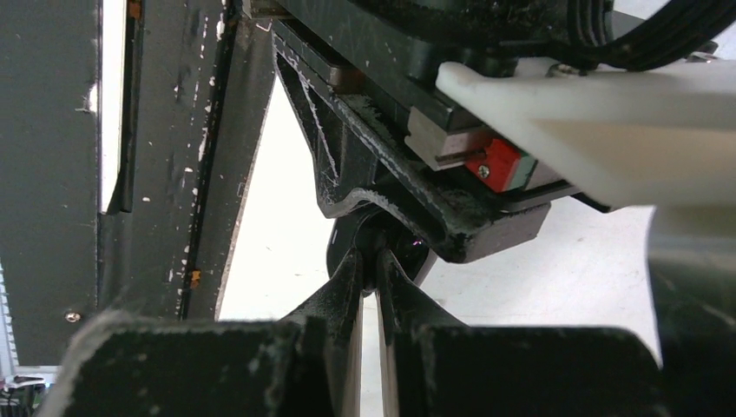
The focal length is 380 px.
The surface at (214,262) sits 316 millimeters from the camera.
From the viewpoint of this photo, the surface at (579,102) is 47 millimeters away.
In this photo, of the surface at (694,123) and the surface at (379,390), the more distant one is the surface at (379,390).
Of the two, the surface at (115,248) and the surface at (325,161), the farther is the surface at (115,248).
